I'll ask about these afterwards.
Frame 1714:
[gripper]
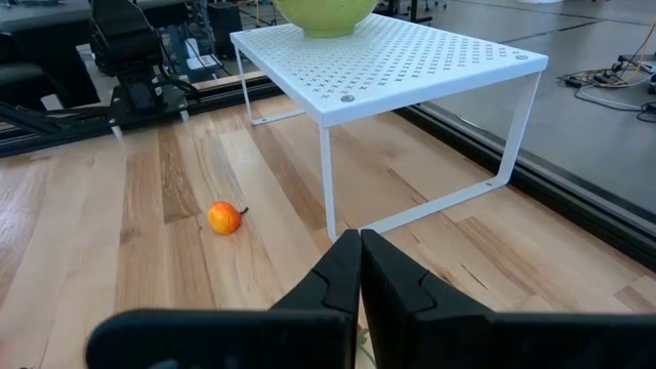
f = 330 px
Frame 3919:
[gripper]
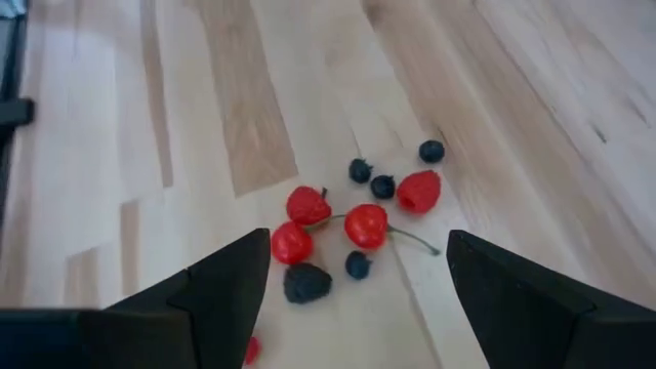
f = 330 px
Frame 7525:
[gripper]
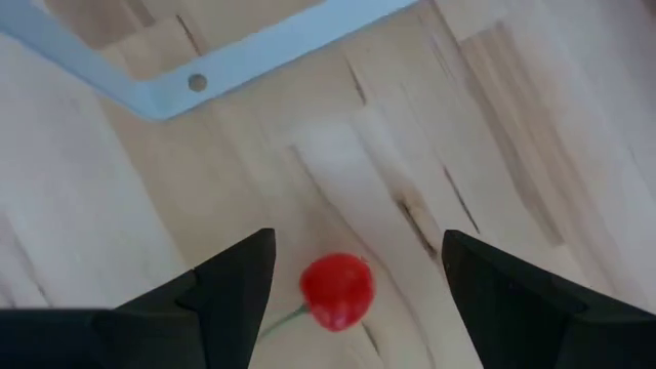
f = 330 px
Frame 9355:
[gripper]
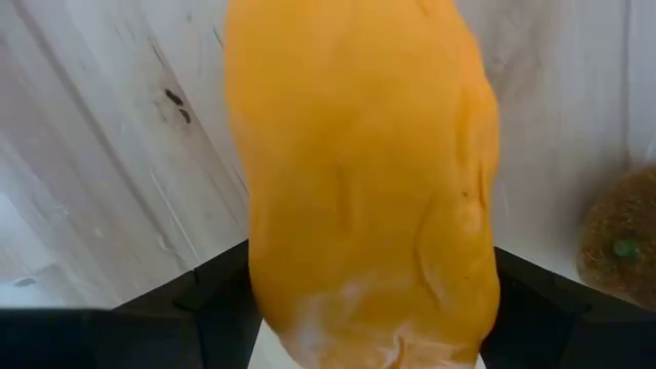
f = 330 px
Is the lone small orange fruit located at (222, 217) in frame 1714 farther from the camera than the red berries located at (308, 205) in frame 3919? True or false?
true
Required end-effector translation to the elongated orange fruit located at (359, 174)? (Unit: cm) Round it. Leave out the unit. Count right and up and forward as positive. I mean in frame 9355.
[0, 4, -4]
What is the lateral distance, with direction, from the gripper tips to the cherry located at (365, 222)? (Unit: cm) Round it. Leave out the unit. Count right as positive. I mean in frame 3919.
1
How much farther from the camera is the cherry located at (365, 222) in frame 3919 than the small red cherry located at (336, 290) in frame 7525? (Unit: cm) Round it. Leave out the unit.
7
